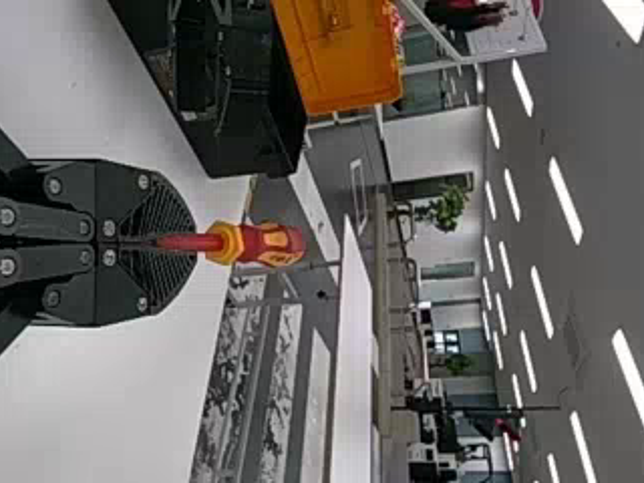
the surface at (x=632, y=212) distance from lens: 3.66 meters.
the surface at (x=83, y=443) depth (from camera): 0.43 meters.
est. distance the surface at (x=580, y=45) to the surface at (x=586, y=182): 1.46 meters.
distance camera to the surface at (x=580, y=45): 4.56 meters.
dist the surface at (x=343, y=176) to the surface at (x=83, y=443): 5.80 meters.
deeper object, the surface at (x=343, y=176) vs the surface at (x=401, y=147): The surface at (x=401, y=147).
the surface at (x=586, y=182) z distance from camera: 4.68 meters.
